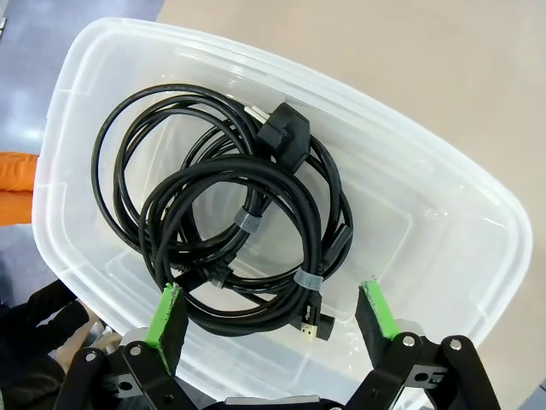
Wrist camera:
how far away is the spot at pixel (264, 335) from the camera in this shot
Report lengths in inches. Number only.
10.5
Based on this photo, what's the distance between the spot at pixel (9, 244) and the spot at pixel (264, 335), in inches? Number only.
97.3
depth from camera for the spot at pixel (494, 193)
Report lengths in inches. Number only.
5.0
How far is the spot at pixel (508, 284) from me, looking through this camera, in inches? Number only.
5.2
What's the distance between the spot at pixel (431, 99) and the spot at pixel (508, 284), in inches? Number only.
6.4
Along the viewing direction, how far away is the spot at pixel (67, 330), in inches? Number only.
39.7
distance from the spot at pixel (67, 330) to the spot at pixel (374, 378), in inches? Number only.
53.2
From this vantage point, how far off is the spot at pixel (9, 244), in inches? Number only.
67.9
